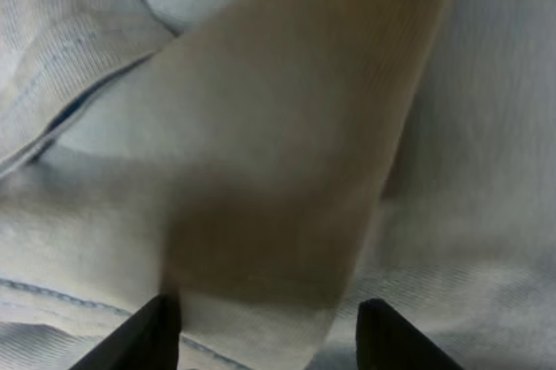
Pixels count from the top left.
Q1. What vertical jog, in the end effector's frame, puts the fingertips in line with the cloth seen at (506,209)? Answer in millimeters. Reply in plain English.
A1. The TCP, moving up or down in the tool frame to center on the cloth seen at (506,209), needs to go 15 millimetres up.

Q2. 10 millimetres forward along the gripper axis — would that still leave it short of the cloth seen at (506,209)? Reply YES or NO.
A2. YES.

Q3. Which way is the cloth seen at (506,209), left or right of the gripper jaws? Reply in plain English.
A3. In the photo, the cloth seen at (506,209) is found to the right of the gripper.

